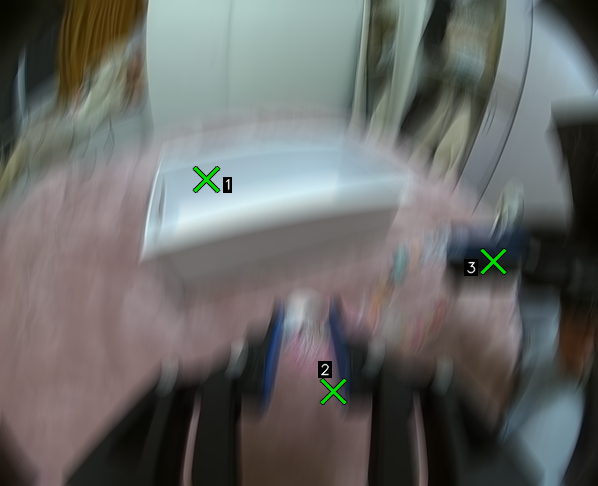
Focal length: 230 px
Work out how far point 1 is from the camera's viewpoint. around 30.2 cm
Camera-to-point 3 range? around 8.3 cm
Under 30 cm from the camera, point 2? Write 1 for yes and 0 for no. 1
